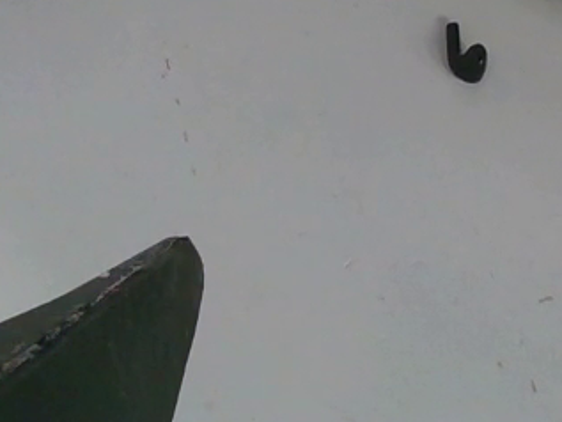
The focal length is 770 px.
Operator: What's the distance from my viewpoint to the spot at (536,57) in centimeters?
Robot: It's roughly 35 cm from the lens.
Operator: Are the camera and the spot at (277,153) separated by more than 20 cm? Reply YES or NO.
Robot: YES
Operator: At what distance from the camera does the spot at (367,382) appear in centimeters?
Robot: The depth is 31 cm.
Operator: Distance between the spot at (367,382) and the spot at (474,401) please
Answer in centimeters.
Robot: It comes to 5 cm.
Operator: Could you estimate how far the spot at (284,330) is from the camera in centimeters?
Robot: 31 cm or so.
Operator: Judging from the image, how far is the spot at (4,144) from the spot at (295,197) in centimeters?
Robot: Approximately 11 cm.
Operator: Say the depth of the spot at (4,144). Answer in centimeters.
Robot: Depth: 31 cm.
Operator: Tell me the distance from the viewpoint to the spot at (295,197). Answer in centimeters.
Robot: 32 cm from the camera.
